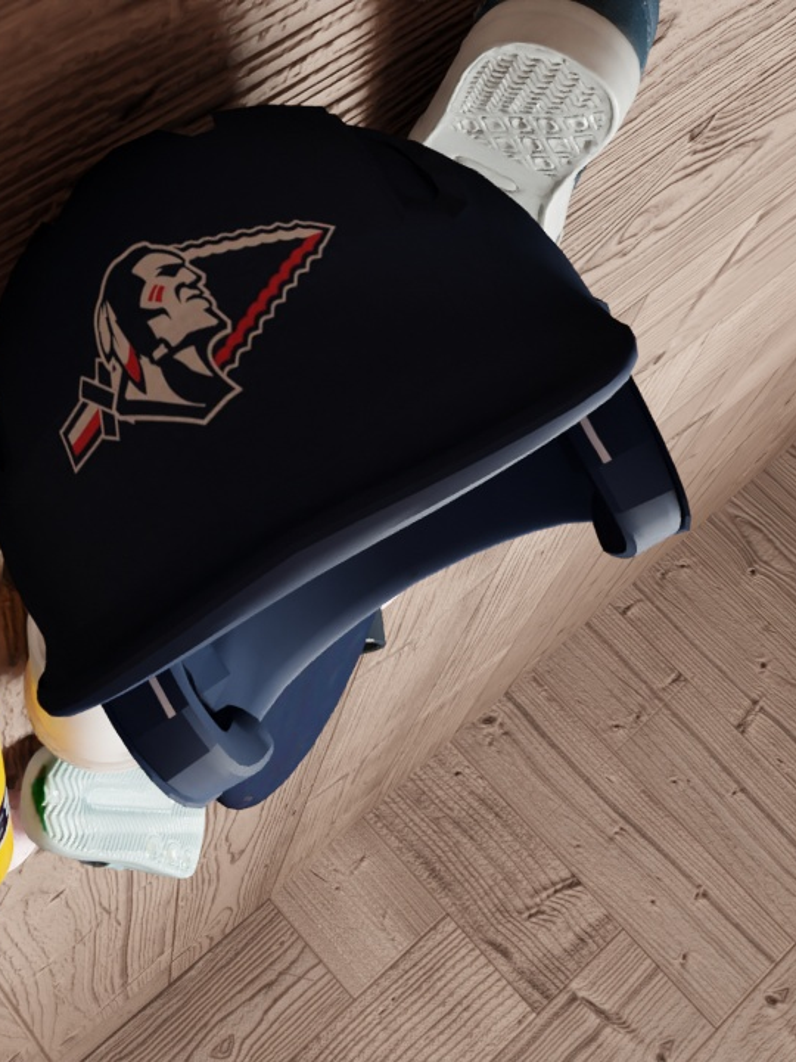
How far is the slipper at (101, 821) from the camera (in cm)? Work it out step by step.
Edge pixels: (20, 798), (204, 834)
True size across the line of sight ≈ 13.7 cm
Size in the image = √((204 - 20)² + (834 - 798)²) = 187 px
Focal length ≈ 1350 px
Depth = focal length · true size / size in the image = 1350 · 13.7 / 187 = 98.9 cm
